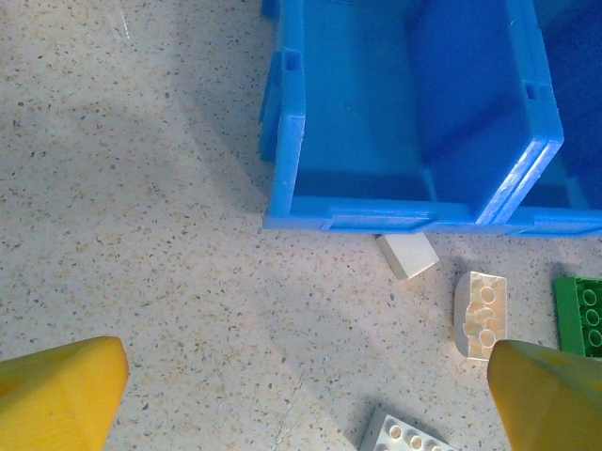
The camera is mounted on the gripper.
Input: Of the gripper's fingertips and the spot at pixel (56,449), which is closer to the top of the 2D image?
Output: the gripper's fingertips
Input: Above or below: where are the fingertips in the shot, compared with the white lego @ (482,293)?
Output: below
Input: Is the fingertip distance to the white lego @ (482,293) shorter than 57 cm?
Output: yes
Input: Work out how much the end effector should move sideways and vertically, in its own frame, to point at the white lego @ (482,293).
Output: right by 13.3 cm, then down by 9.9 cm
